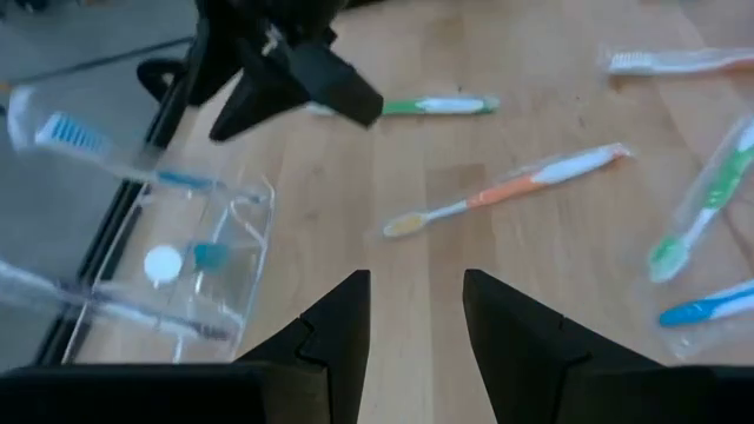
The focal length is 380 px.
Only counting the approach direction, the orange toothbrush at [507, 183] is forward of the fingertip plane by 7.2 in.
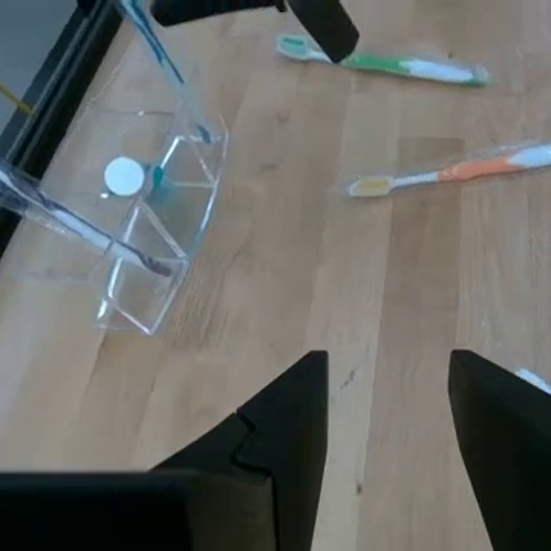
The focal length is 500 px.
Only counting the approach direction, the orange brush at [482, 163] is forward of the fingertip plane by 10.5 in.
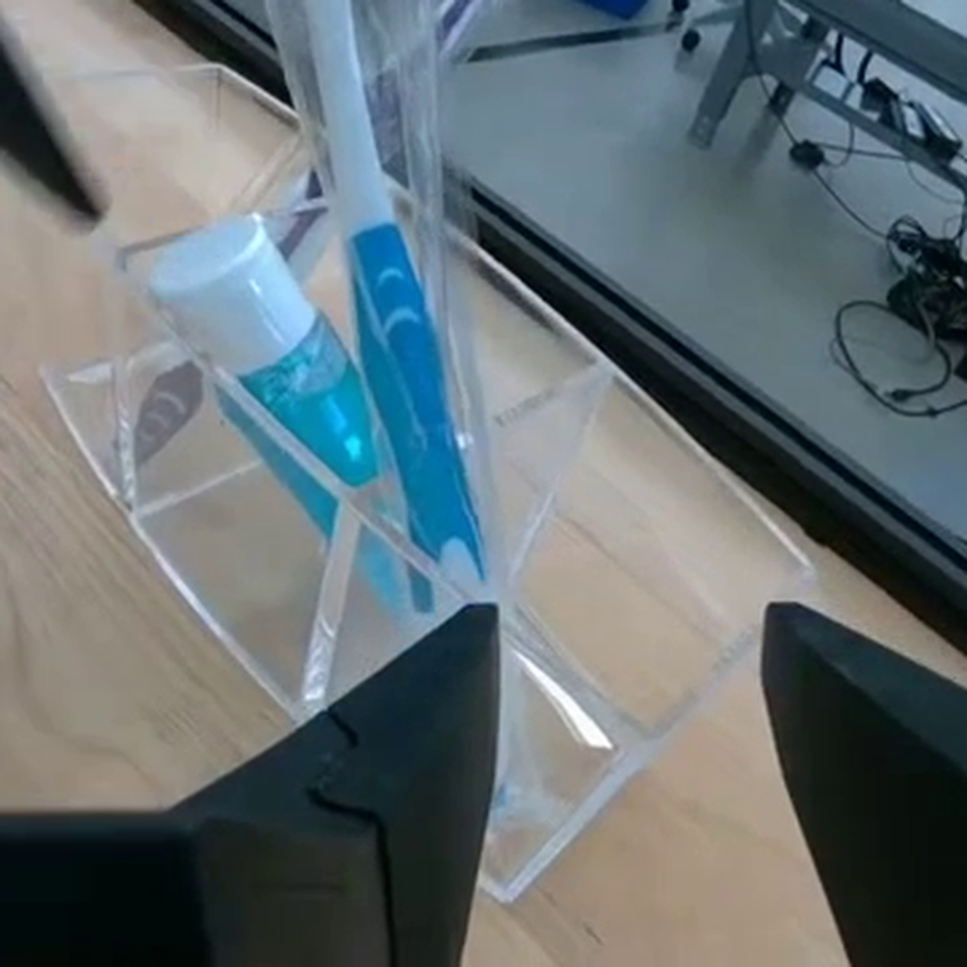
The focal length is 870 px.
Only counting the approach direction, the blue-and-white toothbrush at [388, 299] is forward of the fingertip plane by 0.9 in.
